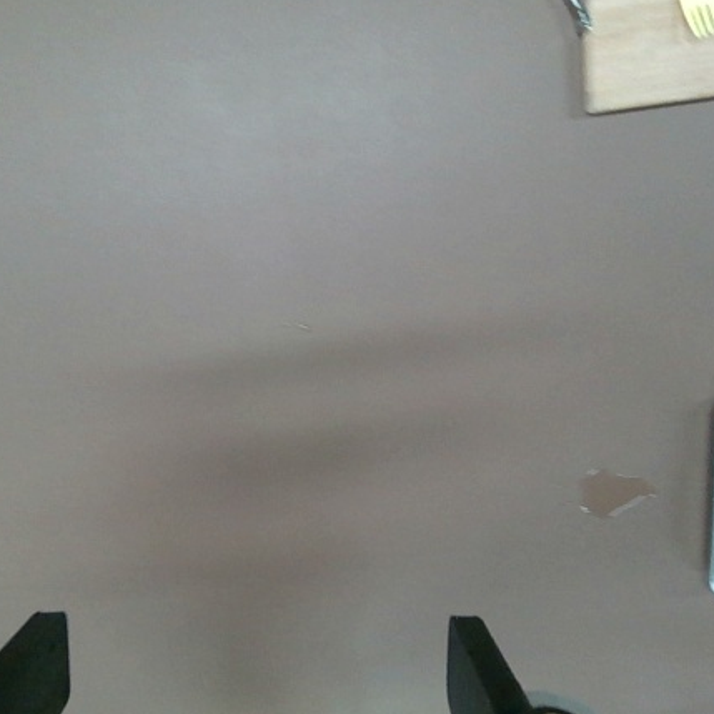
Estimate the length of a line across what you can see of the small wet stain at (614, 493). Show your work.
Actual size ≈ 7.2 cm
Edge pixels: (581, 493), (656, 493)
Apparent size = 656 - 581 = 75 px
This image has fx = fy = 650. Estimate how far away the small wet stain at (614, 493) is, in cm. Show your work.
Depth = focal length · actual size / apparent size = 650 · 7.2 / 75 = 62.4 cm
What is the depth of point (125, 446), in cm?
59.6
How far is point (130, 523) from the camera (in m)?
0.62
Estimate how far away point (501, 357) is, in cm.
57.5
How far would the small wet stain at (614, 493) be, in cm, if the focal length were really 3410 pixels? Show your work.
Depth = focal length · actual size / apparent size = 3410 · 7.2 / 75 = 327.4 cm
